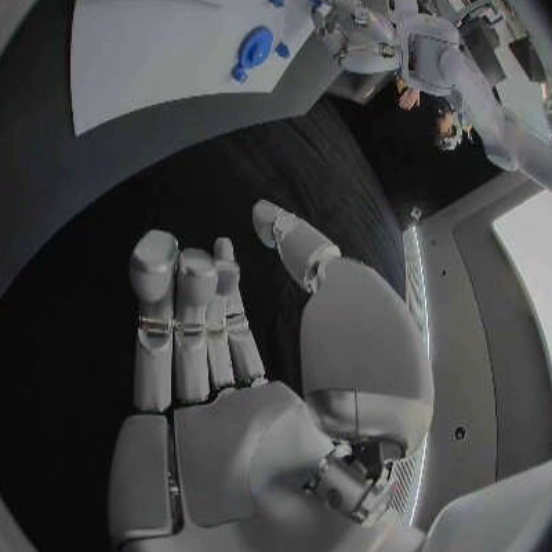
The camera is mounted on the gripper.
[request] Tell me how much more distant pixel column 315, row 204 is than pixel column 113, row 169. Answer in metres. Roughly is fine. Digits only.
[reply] 0.99
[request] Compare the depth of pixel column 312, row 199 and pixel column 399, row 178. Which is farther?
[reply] pixel column 399, row 178
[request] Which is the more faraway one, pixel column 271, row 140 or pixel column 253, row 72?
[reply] pixel column 271, row 140
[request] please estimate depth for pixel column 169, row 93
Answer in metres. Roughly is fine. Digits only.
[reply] 0.16
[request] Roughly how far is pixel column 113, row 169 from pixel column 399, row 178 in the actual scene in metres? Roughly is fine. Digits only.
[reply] 3.51
